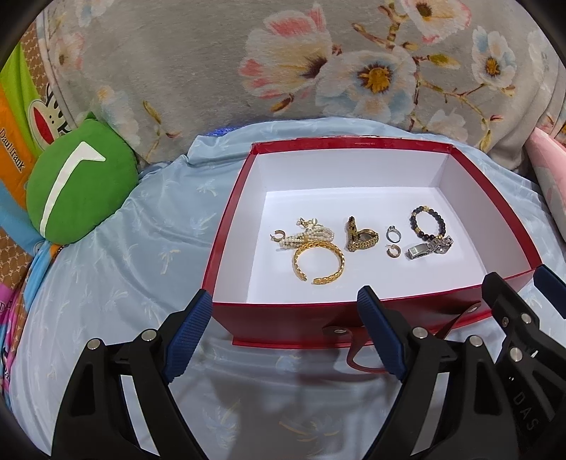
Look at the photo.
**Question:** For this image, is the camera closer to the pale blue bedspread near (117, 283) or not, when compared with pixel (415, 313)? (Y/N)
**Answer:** N.

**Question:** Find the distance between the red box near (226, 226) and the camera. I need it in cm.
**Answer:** Roughly 19.4 cm.

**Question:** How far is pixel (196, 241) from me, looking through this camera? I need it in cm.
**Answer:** Somewhere near 30.4 cm.

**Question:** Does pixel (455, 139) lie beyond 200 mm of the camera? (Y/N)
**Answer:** Y.

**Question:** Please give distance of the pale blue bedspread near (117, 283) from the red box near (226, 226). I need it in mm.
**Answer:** Approximately 232 mm.

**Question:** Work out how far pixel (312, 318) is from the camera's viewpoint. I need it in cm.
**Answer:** 13.4 cm, roughly.

